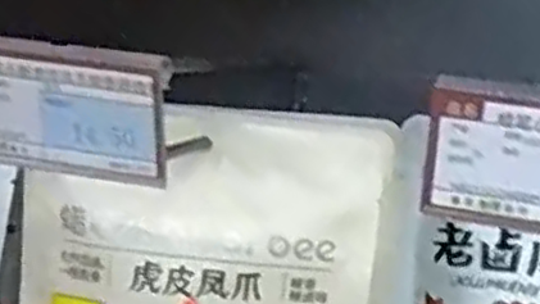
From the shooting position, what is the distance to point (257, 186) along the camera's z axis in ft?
1.350

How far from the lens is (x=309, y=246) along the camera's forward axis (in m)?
0.408

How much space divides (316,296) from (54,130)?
173mm

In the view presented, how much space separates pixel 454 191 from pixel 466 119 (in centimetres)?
2.2

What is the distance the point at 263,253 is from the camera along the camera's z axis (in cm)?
40.7

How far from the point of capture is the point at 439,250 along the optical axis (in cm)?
47.3

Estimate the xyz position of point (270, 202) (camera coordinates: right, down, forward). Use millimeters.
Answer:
(0, 23, 411)

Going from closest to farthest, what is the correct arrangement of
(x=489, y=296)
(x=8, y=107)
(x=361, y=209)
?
1. (x=8, y=107)
2. (x=361, y=209)
3. (x=489, y=296)

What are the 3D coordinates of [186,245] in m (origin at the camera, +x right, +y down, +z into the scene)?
(-0.038, 0.043, 0.407)

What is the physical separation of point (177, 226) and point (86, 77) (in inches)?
5.65

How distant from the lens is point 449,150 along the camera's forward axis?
25.3 cm

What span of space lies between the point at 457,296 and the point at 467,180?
230 mm

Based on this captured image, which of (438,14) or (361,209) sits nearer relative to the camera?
(361,209)

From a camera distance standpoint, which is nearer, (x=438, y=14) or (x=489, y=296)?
(x=489, y=296)

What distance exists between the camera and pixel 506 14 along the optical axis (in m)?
0.693

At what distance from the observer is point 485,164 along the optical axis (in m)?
0.251

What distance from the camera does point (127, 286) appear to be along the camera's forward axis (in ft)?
1.350

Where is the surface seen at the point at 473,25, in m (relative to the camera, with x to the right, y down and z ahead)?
(0.163, -0.102, 0.691)

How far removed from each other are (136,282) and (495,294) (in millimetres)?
184

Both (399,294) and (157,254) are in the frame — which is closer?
(157,254)

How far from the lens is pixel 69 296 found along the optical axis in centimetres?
42.0

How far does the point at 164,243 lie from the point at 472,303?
0.551 feet

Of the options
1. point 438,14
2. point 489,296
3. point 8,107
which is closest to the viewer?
point 8,107
